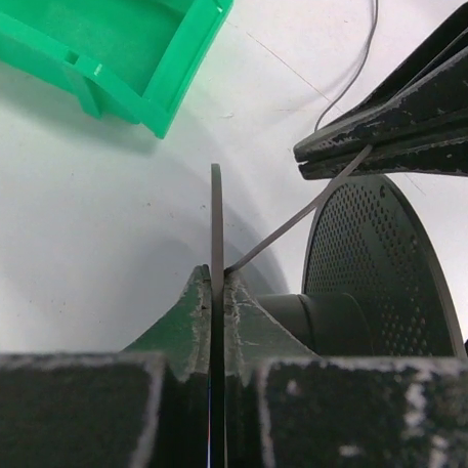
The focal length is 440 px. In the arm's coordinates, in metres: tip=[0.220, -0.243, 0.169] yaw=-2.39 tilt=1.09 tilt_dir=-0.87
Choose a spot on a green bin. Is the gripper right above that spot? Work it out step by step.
Green bin: at (109, 35)
Going straight down, the gripper lands at: (198, 299)
Error right in the picture ≈ -0.070 m
Error up in the picture ≈ 0.196 m
Picture right, in the arm's axes = (cos(yaw), sin(yaw)) = (cos(-2.39), sin(-2.39)) = (-0.731, -0.683)
Picture up, in the arm's axes = (-sin(yaw), cos(yaw)) = (0.683, -0.731)
Move = error right · picture right + error up · picture up = -0.070 · (-0.731, -0.683) + 0.196 · (0.683, -0.731) = (0.185, -0.095) m
New position = tip + move = (0.220, -0.243) + (0.185, -0.095) = (0.405, -0.338) m
Length of the move = √(0.185² + (-0.095)²) = 0.208 m
Lined up (within 0.02 m)? 0.208 ≥ 0.02, so no
